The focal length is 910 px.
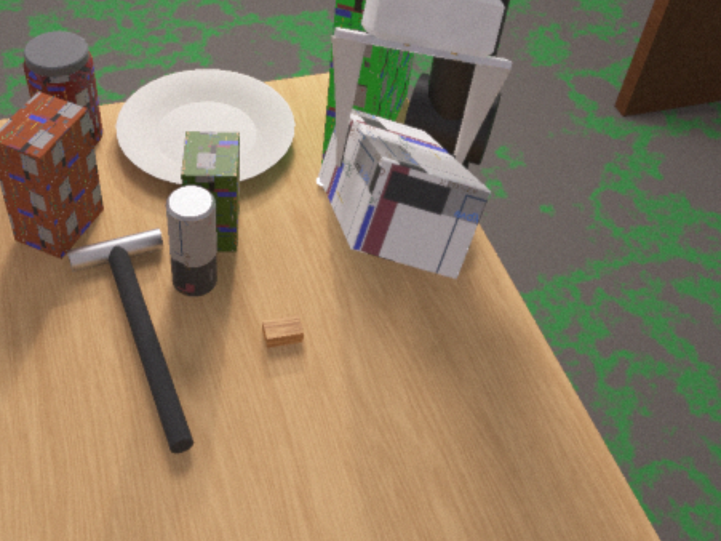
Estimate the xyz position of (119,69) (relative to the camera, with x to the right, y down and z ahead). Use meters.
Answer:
(-0.666, -0.554, 2.456)

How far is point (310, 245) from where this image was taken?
3.673ft

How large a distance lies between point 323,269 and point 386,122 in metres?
0.38

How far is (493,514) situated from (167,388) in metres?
0.35

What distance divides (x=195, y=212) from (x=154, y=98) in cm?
36.6

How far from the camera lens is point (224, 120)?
125.0 cm

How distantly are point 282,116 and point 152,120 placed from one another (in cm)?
17.9

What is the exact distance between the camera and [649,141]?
2.46 m

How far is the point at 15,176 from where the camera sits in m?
0.98

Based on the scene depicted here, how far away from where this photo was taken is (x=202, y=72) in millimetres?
1288

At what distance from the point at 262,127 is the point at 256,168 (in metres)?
0.10

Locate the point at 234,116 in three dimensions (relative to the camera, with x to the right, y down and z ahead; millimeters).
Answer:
(-176, -216, 1258)

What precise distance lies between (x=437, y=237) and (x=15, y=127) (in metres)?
0.58

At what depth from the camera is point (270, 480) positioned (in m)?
0.91

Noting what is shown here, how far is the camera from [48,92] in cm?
109.4

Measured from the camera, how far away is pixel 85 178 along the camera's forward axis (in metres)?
1.05

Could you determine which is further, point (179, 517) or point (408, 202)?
point (179, 517)

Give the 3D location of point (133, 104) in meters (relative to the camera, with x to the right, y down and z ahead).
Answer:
(-0.313, -0.228, 1.232)

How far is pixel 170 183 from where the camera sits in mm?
1166
